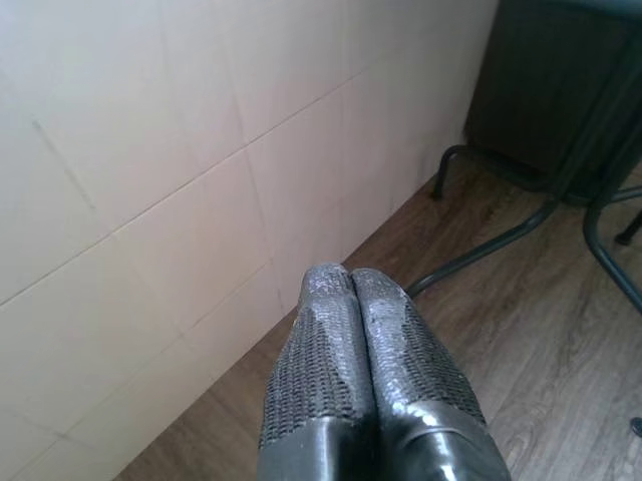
### the depth at the spot at (175, 399)? Roughly is fine.
Somewhere near 667 millimeters.

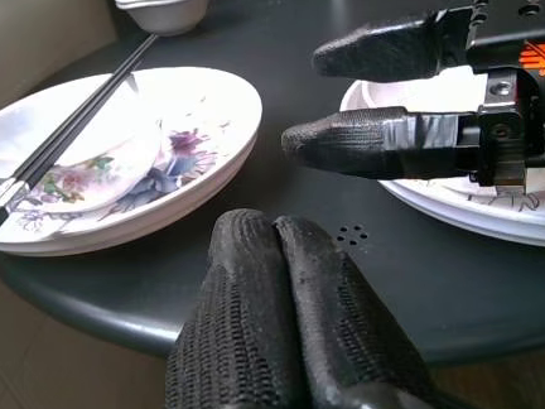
### the depth at the spot at (33, 181)? Roughly is fine.
Somewhere near 240 millimeters.

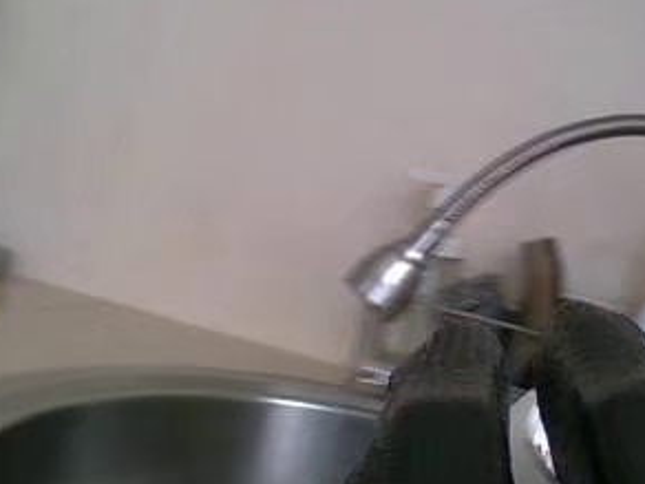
### the depth at the spot at (434, 363)? Roughly is fine.
Somewhere near 85 millimeters.

